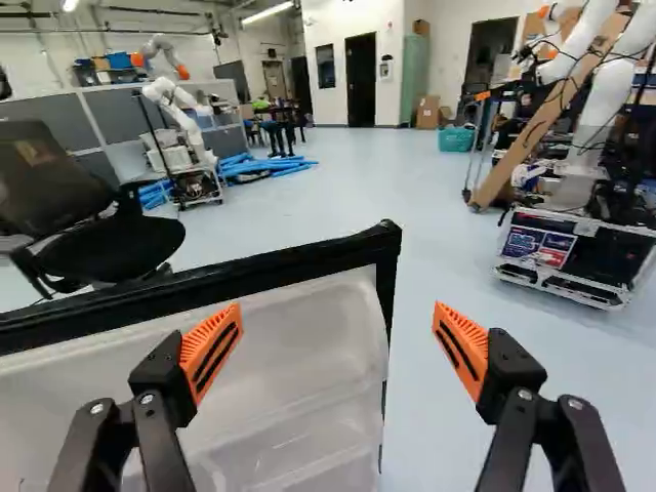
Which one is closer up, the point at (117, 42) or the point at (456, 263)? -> point at (456, 263)
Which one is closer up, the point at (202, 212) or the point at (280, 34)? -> point at (202, 212)
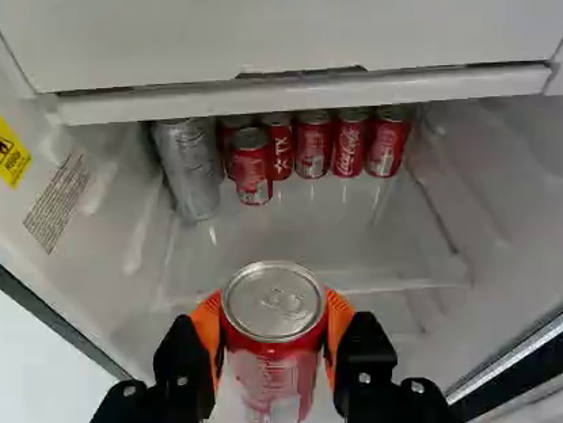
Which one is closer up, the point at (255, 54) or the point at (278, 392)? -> point at (278, 392)
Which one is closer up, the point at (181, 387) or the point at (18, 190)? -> point at (181, 387)
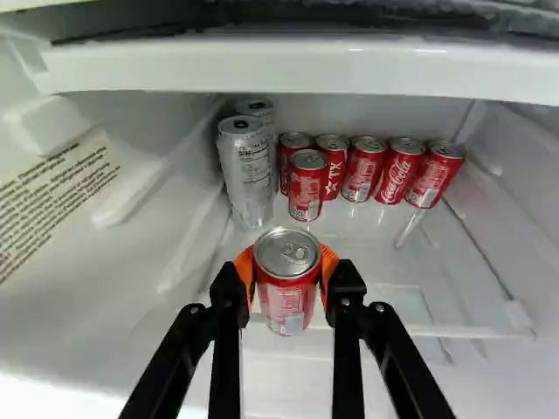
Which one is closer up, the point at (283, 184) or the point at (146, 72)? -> point at (146, 72)
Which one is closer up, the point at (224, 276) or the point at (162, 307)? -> point at (224, 276)
